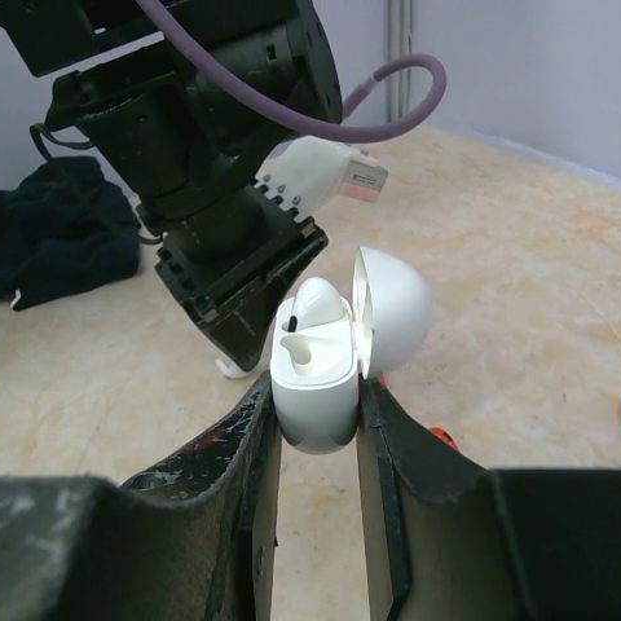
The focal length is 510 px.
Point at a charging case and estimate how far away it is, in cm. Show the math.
Pixel: (317, 361)
Endpoints: (279, 422), (399, 260)
Span in pixels = √((399 - 279)² + (422 - 260)²) = 202 px
Actual span ≈ 4.8 cm
Distance = focal length · actual span / span in pixels = 510 · 4.8 / 202 = 12.1 cm
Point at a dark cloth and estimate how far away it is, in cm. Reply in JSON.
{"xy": [32, 239], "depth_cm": 51.3}
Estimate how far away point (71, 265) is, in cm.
50.1
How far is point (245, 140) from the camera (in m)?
0.238
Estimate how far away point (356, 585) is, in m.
0.267
